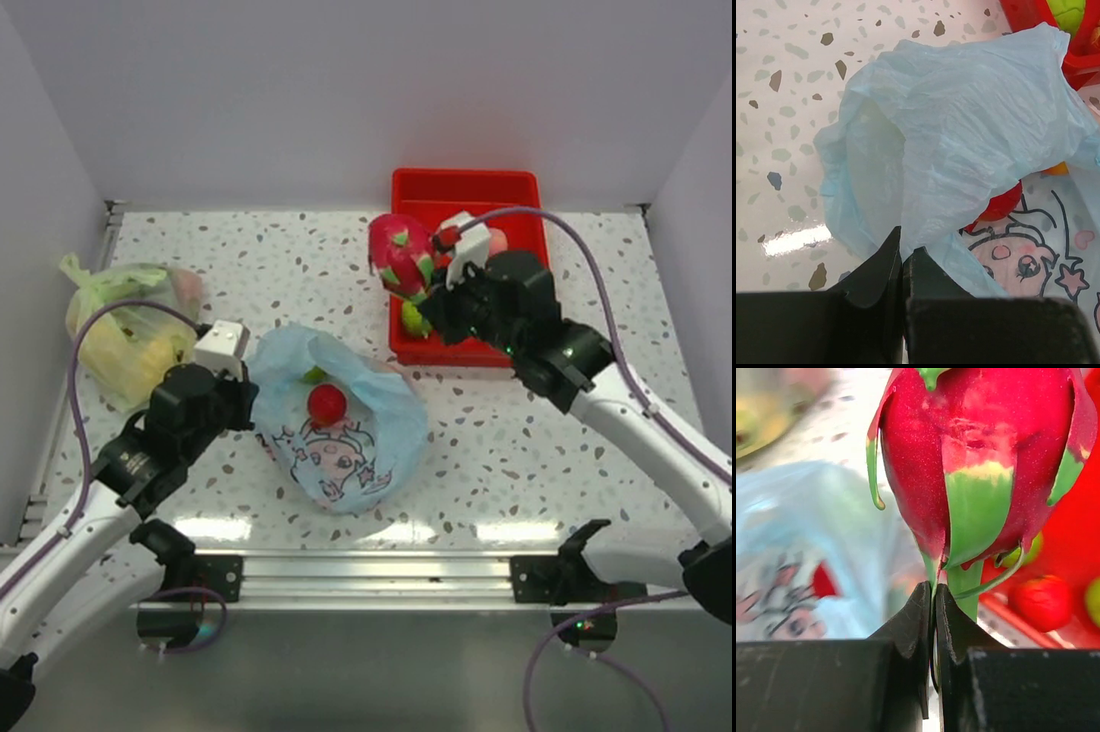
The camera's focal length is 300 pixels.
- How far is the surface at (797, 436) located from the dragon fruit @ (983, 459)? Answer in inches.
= 20.0
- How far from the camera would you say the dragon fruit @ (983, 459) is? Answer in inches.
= 3.7
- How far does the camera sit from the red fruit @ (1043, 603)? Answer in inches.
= 12.8
